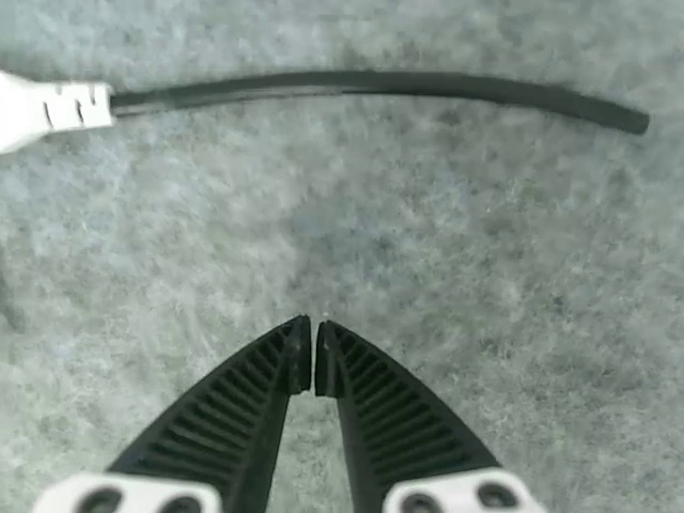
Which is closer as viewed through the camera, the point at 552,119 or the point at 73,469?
the point at 552,119

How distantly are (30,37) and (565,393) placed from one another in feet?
0.56

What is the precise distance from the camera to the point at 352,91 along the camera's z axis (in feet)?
0.39

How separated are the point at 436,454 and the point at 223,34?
104 mm

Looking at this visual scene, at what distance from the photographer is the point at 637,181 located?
12.8 centimetres

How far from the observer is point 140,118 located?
0.12 meters

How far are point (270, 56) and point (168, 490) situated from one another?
0.316ft

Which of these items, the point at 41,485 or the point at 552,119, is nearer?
the point at 552,119

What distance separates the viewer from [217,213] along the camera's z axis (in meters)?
0.13

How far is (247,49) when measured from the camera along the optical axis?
119mm

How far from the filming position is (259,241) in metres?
0.13

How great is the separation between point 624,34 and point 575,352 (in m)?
0.08

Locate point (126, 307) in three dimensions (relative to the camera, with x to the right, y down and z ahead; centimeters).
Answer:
(-5.8, 1.5, 13.4)

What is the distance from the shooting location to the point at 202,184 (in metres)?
0.13

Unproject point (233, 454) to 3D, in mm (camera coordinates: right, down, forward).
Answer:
(-18, 35, 84)

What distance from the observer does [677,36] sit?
4.73 inches

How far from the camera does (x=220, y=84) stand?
0.12 metres

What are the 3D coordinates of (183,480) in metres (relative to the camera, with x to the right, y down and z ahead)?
(-0.024, 0.036, 0.076)

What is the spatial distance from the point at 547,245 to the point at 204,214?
9.2cm

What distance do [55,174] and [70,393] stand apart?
0.06 metres
